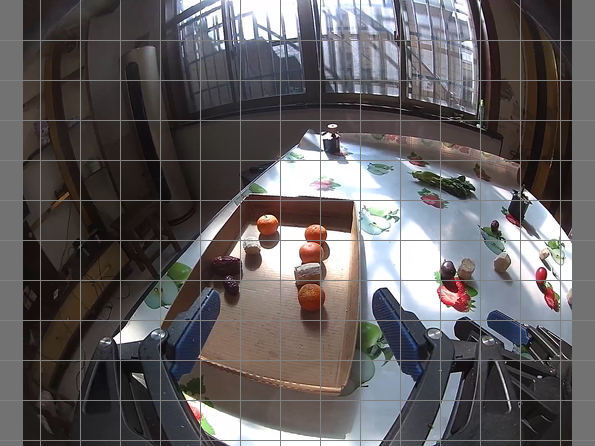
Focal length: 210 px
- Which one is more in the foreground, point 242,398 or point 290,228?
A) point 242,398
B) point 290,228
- A
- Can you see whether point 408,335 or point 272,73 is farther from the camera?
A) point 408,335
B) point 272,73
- B
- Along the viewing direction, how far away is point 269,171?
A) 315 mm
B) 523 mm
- B
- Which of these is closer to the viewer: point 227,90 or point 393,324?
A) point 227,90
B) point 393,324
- B
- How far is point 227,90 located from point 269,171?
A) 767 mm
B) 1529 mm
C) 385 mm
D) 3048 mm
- B
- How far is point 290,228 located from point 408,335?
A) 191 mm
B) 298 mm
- B
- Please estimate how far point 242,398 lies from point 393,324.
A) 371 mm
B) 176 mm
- B
